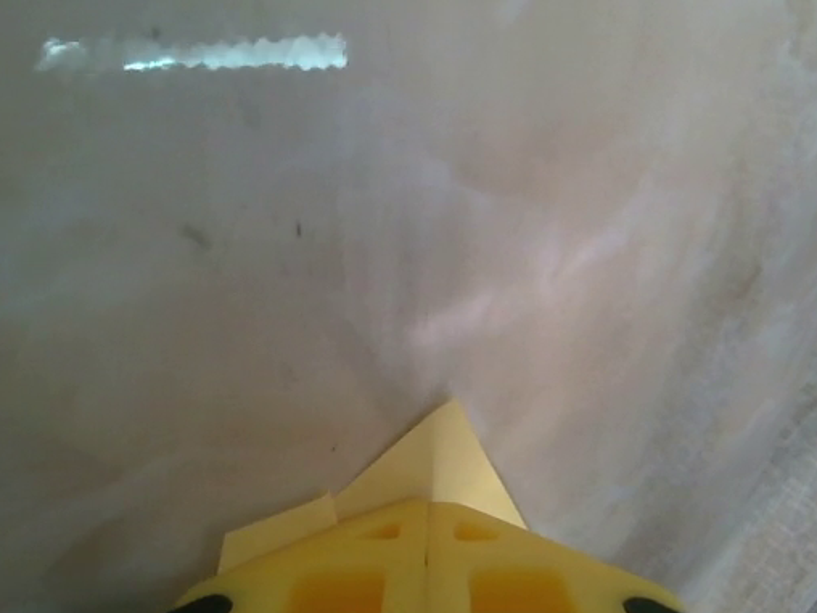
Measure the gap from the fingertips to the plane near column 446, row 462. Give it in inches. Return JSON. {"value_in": 0.4}
